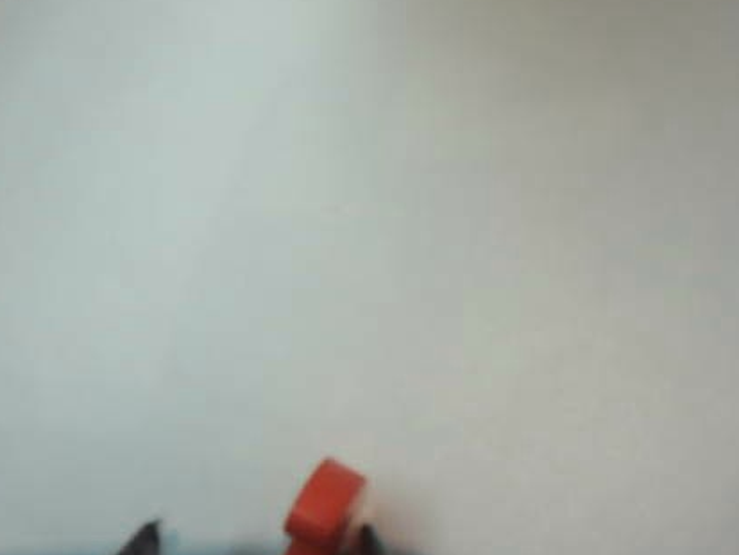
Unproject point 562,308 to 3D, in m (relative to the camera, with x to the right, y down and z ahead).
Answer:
(0.029, 0.005, 0.123)

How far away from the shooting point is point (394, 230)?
0.129 metres

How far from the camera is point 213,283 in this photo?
12.8 centimetres

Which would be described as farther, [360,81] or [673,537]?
[360,81]

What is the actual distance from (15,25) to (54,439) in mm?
77

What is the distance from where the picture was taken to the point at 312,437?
12.0 centimetres

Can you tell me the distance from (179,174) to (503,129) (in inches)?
2.14

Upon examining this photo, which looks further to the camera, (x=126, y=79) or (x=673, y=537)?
(x=126, y=79)

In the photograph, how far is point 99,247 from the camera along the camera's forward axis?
0.432ft

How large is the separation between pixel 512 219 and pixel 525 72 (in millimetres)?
27

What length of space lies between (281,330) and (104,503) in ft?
0.117

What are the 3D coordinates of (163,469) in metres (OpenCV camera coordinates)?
(-0.030, 0.028, 0.120)

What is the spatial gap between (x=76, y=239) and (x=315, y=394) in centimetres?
4.8

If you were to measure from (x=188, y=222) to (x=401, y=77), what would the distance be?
0.143 feet

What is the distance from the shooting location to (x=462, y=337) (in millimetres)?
123

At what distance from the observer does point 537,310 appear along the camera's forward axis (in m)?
0.123

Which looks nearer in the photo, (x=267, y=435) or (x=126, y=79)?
(x=267, y=435)

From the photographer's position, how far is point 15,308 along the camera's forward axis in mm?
130

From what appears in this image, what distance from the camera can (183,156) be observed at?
0.136 m

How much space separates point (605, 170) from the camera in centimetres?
12.9

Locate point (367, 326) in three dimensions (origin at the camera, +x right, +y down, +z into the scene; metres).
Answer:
(0.000, 0.007, 0.124)
